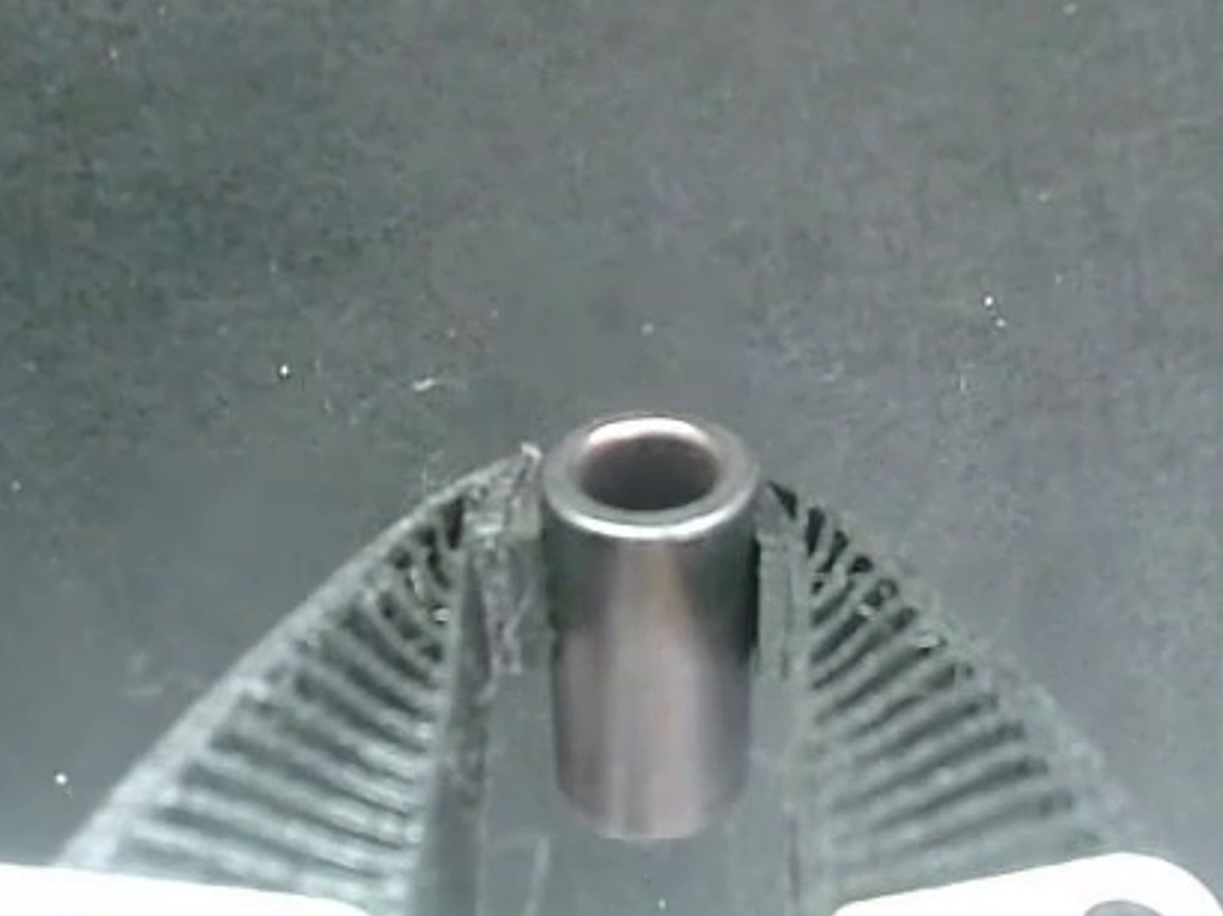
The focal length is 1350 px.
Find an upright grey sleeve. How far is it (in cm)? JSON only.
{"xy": [648, 642], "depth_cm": 12.0}
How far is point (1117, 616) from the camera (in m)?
0.23
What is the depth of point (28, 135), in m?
0.22
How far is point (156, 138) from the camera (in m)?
0.22
